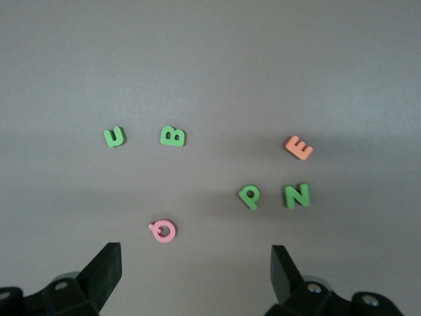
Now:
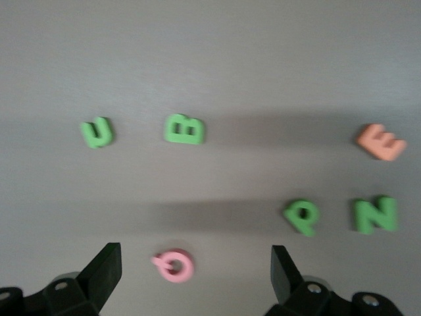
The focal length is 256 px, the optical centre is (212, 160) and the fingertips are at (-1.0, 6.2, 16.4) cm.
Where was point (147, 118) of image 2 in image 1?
[148, 128]
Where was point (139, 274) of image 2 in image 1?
[138, 237]
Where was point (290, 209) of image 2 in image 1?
[242, 191]
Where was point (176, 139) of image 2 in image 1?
[167, 142]
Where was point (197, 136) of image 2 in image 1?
[180, 141]
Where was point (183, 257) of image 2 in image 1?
[169, 224]
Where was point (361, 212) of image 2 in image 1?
[287, 193]
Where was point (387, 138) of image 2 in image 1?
[301, 145]
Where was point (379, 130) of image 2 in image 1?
[297, 140]
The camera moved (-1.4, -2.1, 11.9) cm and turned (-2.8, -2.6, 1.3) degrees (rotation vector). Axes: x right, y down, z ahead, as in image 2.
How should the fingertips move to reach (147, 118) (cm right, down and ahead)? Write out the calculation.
Same point in image 1: (148, 128)
Lens distortion: small
Corrected for the turn = (148, 128) rotated by (2.8, 2.6, -1.3) degrees = (159, 117)
Parallax in x = 159 − 147 = 12 px
Pixels from centre = 159 − 212 = -53 px
Depth = (focal length × move right − pixels from centre × move ahead) / parallax = (256 × (-1.4) − (-53) × 11.9) / 12 = (-358.4 − (-630.7)) / 12 = 272.3 / 12 = 22.7 cm
Right of the camera = (x − centre x) × depth / focal length = (147 − 212) × 22.7 / 256 = -5.8 cm
Down from the camera = (y − centre y) × depth / focal length = (118 − 160) × 22.7 / 256 = -3.7 cm
From the fingertips = (right, down, depth) − fingertips = (-5.8, -3.7, 22.7) − (-1.0, 6.2, 16.4) = (-4.8, -9.9, 6.3) cm
Between the fingers? no
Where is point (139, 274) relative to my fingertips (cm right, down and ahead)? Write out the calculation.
Same point in image 1: (138, 237)
Lens distortion: small
Corrected for the turn = (138, 237) rotated by (2.8, 2.6, -1.3) degrees = (153, 224)
Parallax in y = 224 − 274 = -50 px
Pixels from centre = 224 − 160 = 64 px
Depth = (focal length × move down − pixels from centre × move ahead) / parallax = (256 × (-2.1) − 64 × 11.9) / (-50) = (-537.6 − 761.6) / (-50) = -1299.2 / (-50) = 26.0 cm
Right of the camera = (x − centre x) × depth / focal length = (139 − 212) × 26.0 / 256 = -7.4 cm
Down from the camera = (y − centre y) × depth / focal length = (274 − 160) × 26.0 / 256 = 11.6 cm
From the fingertips = (right, down, depth) − fingertips = (-7.4, 11.6, 26.0) − (-1.0, 6.2, 16.4) = (-6.4, 5.4, 9.6) cm
Between the fingers? no
